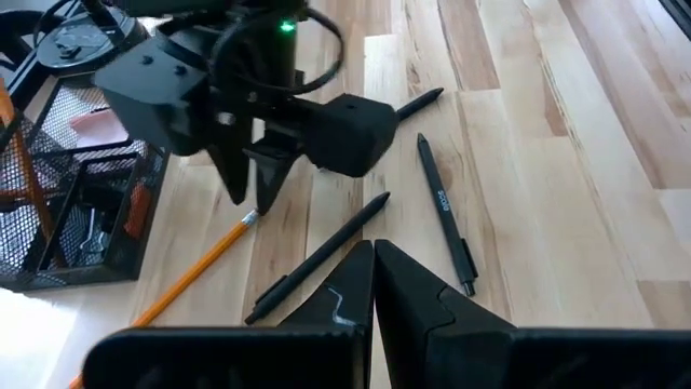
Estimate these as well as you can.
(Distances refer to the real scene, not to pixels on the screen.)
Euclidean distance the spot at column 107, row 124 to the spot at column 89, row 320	18.9cm
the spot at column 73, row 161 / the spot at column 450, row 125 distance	33.4cm
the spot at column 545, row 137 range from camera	29.8cm
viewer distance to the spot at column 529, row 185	27.6cm
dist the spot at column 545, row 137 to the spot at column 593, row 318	15.0cm
